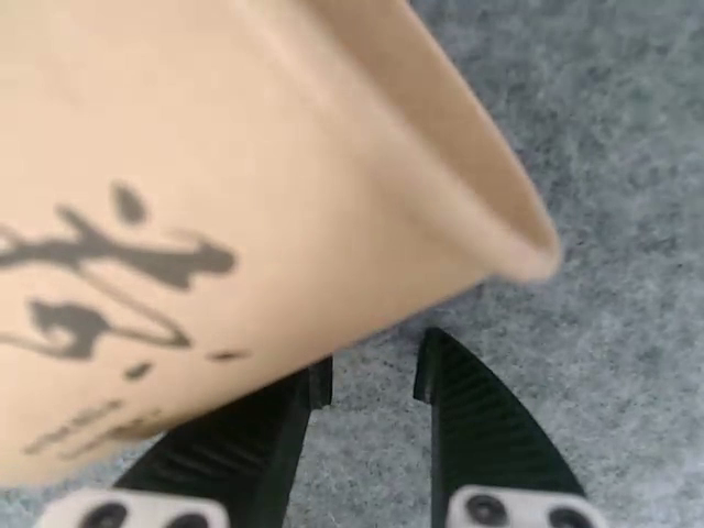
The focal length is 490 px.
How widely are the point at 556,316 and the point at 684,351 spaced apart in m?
0.035

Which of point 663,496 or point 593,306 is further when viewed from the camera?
point 663,496

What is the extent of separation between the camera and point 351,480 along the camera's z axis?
14.3 cm

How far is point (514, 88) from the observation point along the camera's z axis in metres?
0.102

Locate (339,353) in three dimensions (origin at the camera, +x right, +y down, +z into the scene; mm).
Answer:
(-6, 23, 127)

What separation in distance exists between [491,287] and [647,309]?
39mm

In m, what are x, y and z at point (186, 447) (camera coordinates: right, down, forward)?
(-0.030, 0.031, 0.084)

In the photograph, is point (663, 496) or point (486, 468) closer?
point (486, 468)

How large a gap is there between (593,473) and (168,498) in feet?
0.391

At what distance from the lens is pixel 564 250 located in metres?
0.116

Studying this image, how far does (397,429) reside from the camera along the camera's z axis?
0.136 metres

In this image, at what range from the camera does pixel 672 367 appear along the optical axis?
0.128 metres

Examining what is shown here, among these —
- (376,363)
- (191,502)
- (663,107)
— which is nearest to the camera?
(191,502)

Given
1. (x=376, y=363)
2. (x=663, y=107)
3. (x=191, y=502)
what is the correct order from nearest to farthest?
(x=191, y=502)
(x=663, y=107)
(x=376, y=363)

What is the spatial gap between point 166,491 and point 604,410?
111 mm

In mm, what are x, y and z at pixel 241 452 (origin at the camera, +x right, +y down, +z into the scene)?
(-20, 32, 84)

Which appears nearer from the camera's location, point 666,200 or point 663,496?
point 666,200

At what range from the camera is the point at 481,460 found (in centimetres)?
8.6

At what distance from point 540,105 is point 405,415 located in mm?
84

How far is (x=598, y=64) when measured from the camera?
0.101 m

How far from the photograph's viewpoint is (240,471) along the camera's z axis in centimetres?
8.0

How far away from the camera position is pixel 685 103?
103mm
